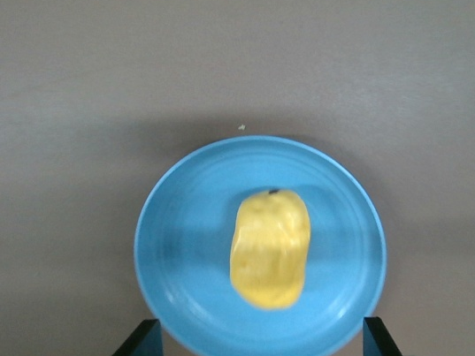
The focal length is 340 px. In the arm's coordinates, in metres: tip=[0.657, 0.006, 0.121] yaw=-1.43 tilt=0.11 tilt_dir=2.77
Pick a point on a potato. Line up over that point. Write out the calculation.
Potato: pixel (270, 249)
Spot straight below the gripper: (274, 262)
Offset right in the picture ≈ -0.003 m
Offset up in the picture ≈ 0.009 m
Picture right, in the arm's axes = (cos(yaw), sin(yaw)) = (cos(-1.43), sin(-1.43)) = (0.140, -0.990)
Picture up, in the arm's axes = (-sin(yaw), cos(yaw)) = (0.990, 0.140)
Move = offset right × picture right + offset up × picture up = -0.003 × (0.140, -0.990) + 0.009 × (0.990, 0.140) = (0.008, 0.004) m
Target = tip + move = (0.657, 0.006) + (0.008, 0.004) = (0.665, 0.010) m
Distance to move = √(0.008² + 0.004²) = 0.009 m
Lined up before moving (within 0.02 m)? 0.009 < 0.02, so yes
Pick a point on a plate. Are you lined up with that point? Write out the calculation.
Plate: pixel (177, 278)
Spot straight below the gripper: (274, 262)
Offset right in the picture ≈ -0.085 m
Offset up in the picture ≈ -0.032 m
Picture right, in the arm's axes = (cos(yaw), sin(yaw)) = (cos(-1.43), sin(-1.43)) = (0.140, -0.990)
Picture up, in the arm's axes = (-sin(yaw), cos(yaw)) = (0.990, 0.140)
Move = offset right × picture right + offset up × picture up = -0.085 × (0.140, -0.990) + (-0.032) × (0.990, 0.140) = (-0.044, 0.080) m
Target = tip + move = (0.657, 0.006) + (-0.044, 0.080) = (0.613, 0.086) m
Distance to move = √((-0.044)² + 0.080²) = 0.091 m
Lined up (within 0.02 m)? 0.091 ≥ 0.02, so no
